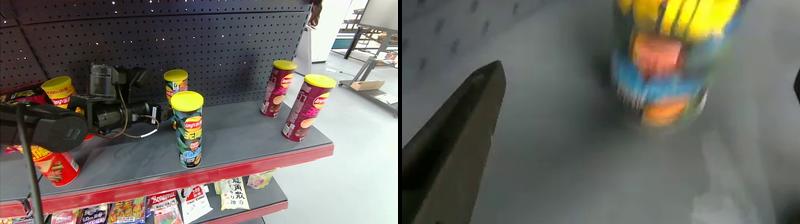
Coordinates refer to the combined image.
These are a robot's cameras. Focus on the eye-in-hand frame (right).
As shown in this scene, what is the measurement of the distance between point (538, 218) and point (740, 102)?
14.8 cm

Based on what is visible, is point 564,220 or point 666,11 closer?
point 666,11

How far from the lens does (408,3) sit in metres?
0.215

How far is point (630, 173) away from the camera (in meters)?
0.235

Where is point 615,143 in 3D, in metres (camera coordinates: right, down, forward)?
(0.010, 0.021, 0.243)

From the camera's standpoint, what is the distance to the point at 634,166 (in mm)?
236

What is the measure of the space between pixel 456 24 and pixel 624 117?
128 mm

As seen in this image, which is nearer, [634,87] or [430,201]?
[430,201]

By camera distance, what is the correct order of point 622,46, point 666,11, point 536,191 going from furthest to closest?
point 536,191 > point 622,46 > point 666,11

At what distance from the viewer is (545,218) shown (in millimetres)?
227

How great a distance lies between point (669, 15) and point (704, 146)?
12.0 cm

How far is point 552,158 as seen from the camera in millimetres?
241

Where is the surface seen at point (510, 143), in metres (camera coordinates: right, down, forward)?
(-0.058, 0.020, 0.247)

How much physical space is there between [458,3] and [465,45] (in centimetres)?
4.1

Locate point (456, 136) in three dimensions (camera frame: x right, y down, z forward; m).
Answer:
(-0.035, 0.006, 0.093)

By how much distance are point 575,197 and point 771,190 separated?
4.70 inches

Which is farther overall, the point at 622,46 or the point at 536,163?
the point at 536,163

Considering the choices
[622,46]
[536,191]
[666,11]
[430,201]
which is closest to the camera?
[430,201]

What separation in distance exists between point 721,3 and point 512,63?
0.581ft

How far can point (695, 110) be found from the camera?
0.751ft

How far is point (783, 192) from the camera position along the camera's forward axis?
0.219m

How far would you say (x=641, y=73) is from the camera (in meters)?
0.184

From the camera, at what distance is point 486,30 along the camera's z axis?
27.1 cm
